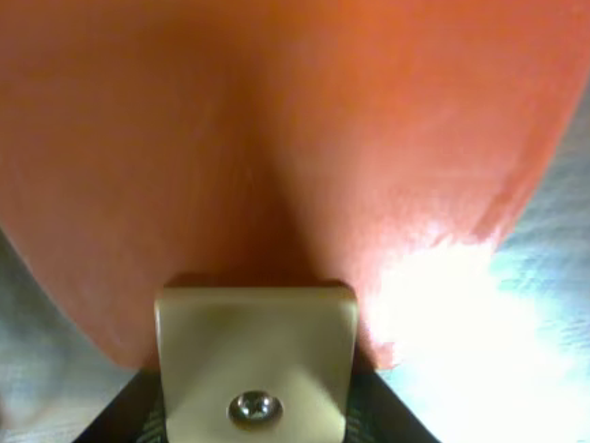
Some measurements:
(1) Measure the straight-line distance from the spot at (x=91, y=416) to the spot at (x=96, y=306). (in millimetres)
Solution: about 32 mm
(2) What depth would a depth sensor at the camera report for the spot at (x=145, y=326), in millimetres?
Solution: about 91 mm
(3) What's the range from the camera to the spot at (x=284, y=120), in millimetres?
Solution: about 76 mm
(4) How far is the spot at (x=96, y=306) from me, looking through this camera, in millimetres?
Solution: about 89 mm
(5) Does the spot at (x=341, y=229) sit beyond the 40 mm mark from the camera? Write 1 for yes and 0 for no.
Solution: 1
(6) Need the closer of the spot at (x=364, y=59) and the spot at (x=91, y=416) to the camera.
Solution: the spot at (x=364, y=59)
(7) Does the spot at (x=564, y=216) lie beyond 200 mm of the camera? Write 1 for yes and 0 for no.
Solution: 0
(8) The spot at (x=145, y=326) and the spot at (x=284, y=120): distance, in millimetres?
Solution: about 52 mm
